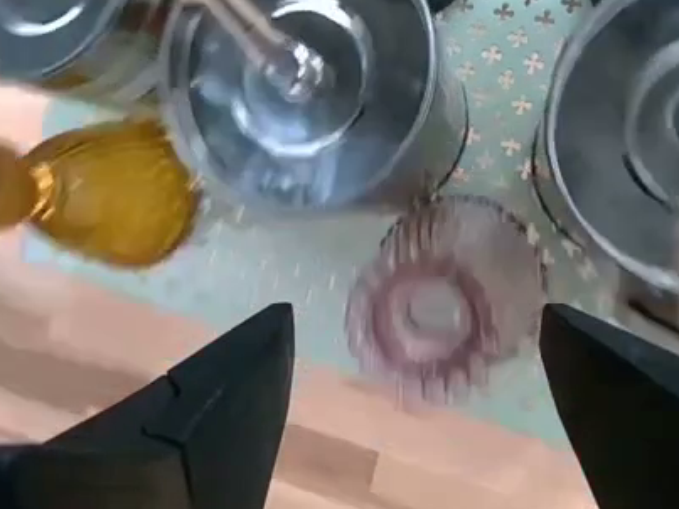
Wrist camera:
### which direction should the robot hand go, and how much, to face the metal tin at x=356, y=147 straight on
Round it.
left 2 cm, up 3 cm

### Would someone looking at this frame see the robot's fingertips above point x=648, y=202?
no

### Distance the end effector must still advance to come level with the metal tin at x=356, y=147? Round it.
4 cm

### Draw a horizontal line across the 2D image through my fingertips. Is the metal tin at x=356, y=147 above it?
yes

